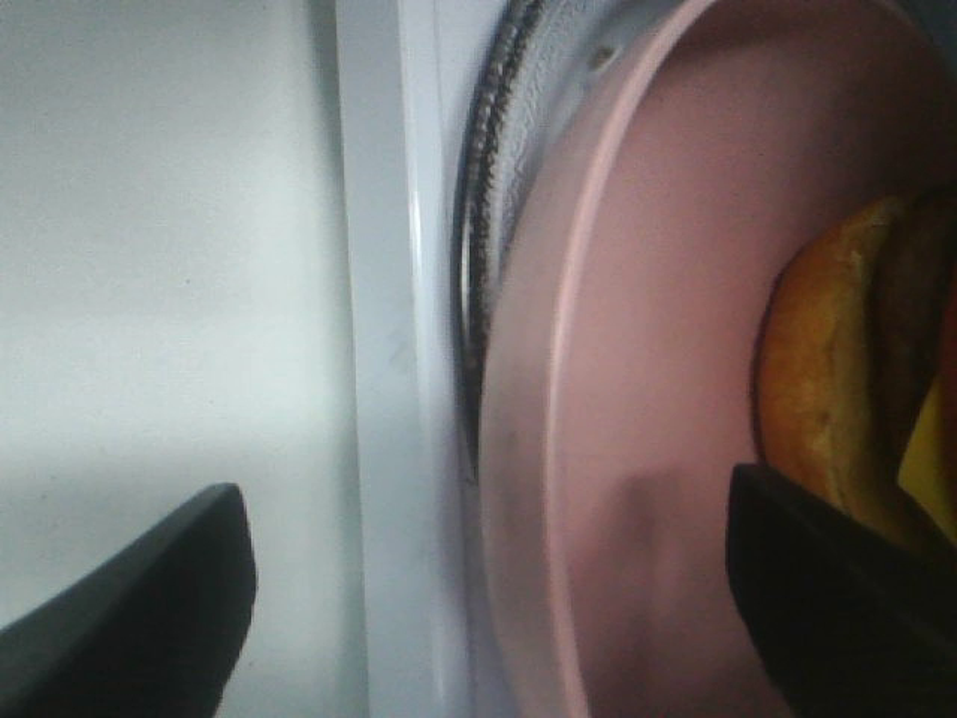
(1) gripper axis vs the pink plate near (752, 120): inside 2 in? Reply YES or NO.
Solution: NO
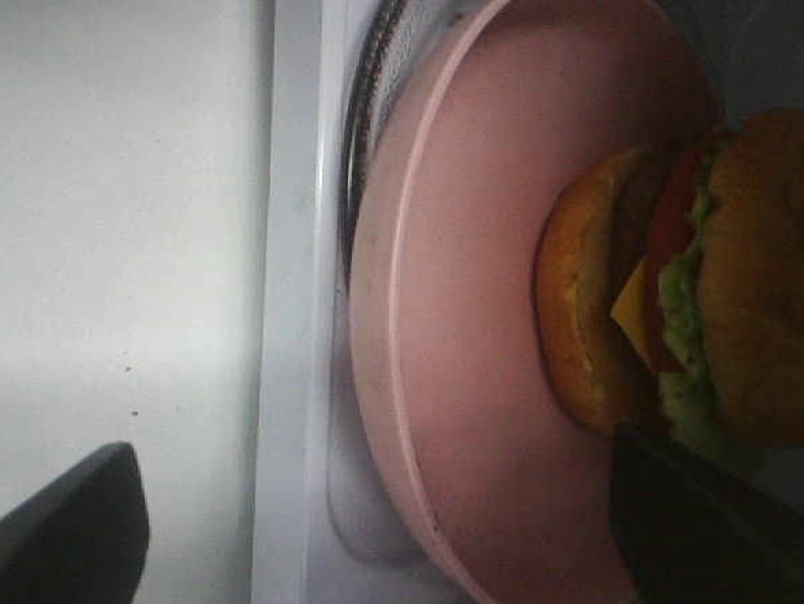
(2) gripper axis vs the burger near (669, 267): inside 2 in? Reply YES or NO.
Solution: NO
